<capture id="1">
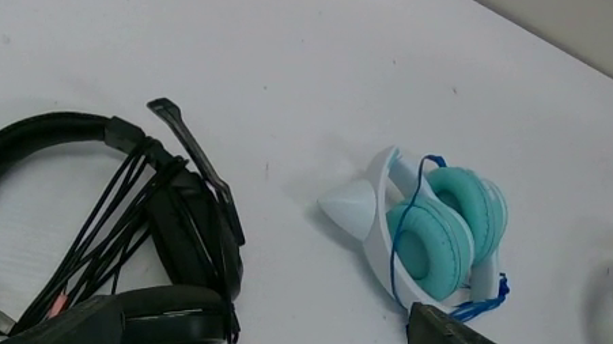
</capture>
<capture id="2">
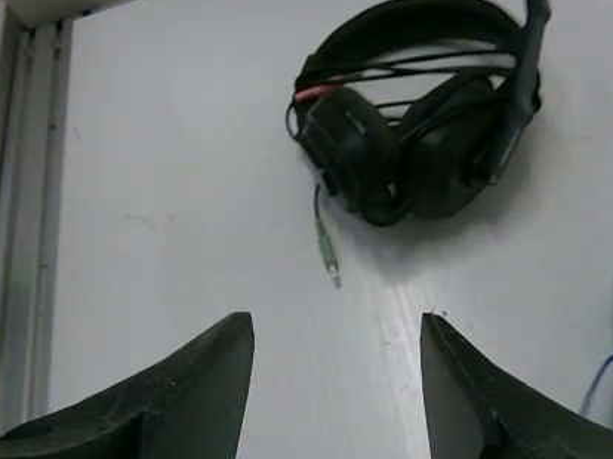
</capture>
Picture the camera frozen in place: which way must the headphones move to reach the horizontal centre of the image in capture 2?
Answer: left
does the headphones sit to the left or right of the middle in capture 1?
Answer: right
